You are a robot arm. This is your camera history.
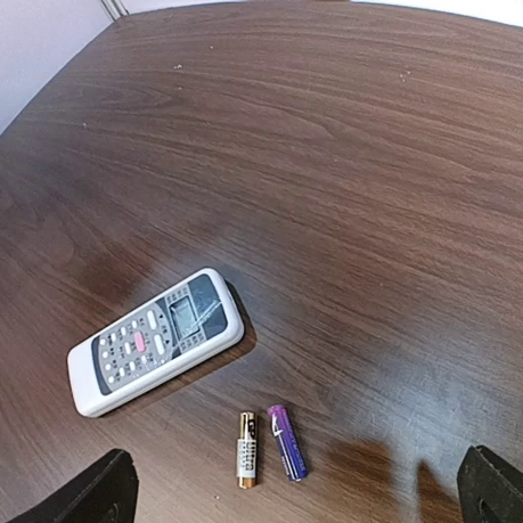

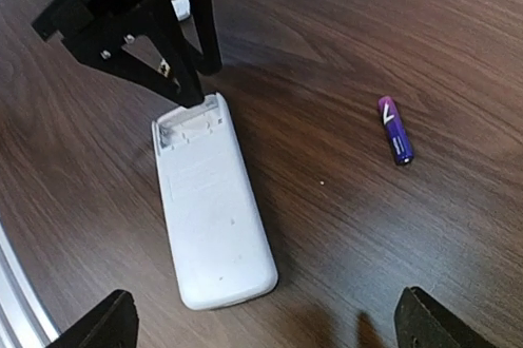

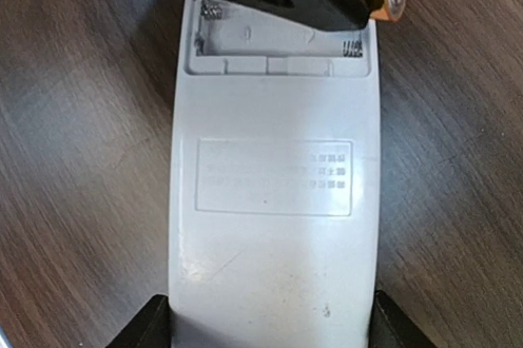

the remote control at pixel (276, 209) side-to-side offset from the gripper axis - right: 2 mm
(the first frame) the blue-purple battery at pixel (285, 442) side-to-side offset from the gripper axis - left: 6 mm
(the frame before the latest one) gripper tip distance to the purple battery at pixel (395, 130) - 142 mm
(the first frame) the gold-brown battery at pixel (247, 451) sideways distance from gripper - left: 27 mm
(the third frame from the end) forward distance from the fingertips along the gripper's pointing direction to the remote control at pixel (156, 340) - 131 mm
